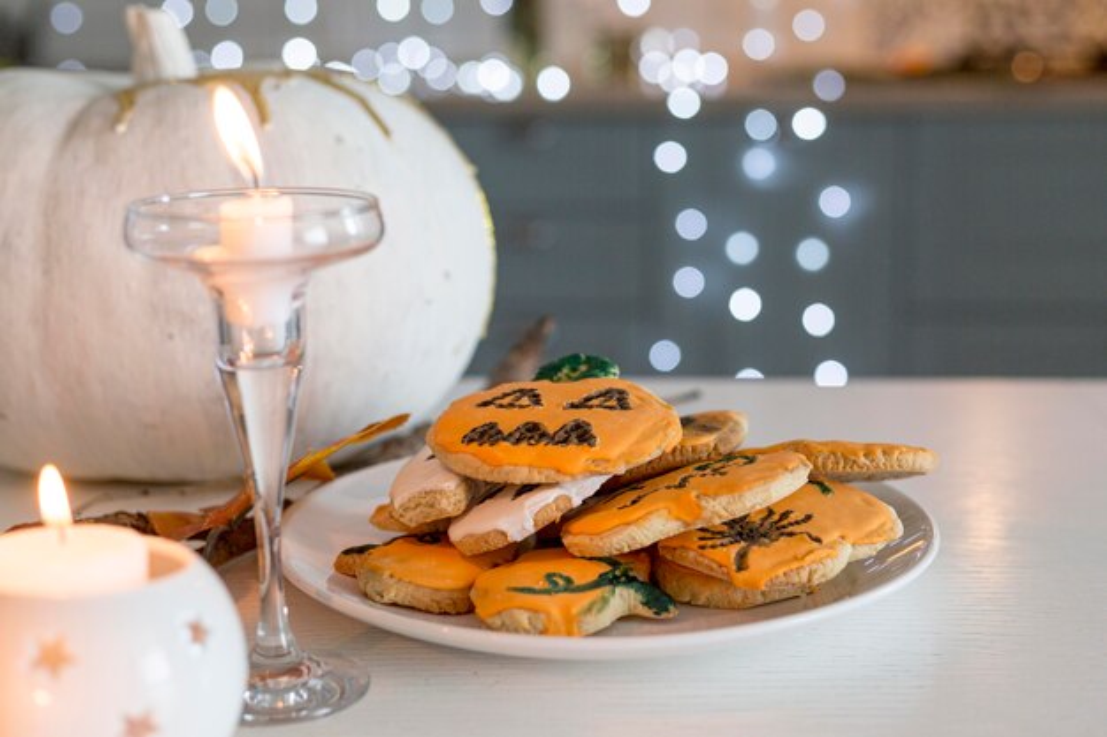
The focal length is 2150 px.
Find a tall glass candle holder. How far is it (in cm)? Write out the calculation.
Location: (264, 380)
Edge pixels: (248, 189), (296, 720)
Size in pixels = sqrt((296 - 248)^2 + (720 - 189)^2) = 533 px
Physical size ≈ 16.0 cm
Depth = focal length * physical size / size in pixels = 2150 * 16.0 / 533 = 64.5 cm
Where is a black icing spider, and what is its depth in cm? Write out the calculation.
Location: (754, 534)
Edge pixels: (697, 545), (814, 516)
Size in pixels = sqrt((814 - 697)^2 + (545 - 516)^2) = 121 px
Physical size ≈ 4.0 cm
Depth = focal length * physical size / size in pixels = 2150 * 4.0 / 121 = 71.1 cm
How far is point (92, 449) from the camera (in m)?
0.915
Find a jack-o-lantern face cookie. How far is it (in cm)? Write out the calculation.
Location: (554, 430)
Edge pixels: (427, 440), (679, 421)
Size in pixels = sqrt((679 - 427)^2 + (440 - 421)^2) = 253 px
Physical size ≈ 8.5 cm
Depth = focal length * physical size / size in pixels = 2150 * 8.5 / 253 = 72.2 cm
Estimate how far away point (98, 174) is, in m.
0.885
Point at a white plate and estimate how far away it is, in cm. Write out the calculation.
Location: (623, 637)
Edge pixels: (289, 568), (920, 573)
Size in pixels = sqrt((920 - 289)^2 + (573 - 568)^2) = 631 px
Physical size ≈ 21.4 cm
Depth = focal length * physical size / size in pixels = 2150 * 21.4 / 631 = 72.9 cm
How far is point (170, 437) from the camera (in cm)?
90.2
